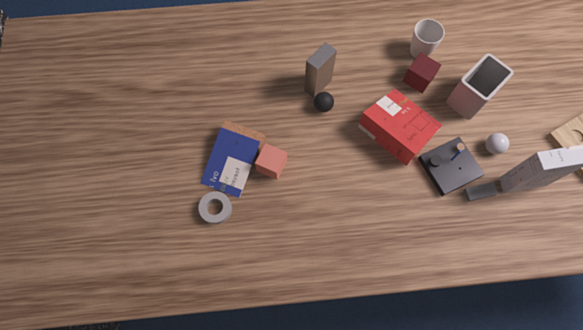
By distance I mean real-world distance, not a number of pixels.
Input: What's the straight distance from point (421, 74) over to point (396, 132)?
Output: 14.8 cm
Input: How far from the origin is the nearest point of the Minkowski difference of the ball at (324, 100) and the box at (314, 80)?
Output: 0.6 cm
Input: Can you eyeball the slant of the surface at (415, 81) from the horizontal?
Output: 90°
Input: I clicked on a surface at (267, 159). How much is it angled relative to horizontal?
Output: 0°
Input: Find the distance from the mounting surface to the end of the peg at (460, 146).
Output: 1.2 cm
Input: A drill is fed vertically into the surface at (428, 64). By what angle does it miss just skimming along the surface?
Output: 90°
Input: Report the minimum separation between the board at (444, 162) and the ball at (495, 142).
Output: 3.6 cm
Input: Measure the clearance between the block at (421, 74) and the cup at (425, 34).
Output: 1.1 cm
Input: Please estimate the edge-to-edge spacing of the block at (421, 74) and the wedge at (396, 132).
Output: 2.4 cm
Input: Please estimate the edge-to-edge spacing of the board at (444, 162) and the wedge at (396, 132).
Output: 0.6 cm
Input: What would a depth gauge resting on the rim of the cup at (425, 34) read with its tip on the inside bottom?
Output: 6.3 cm
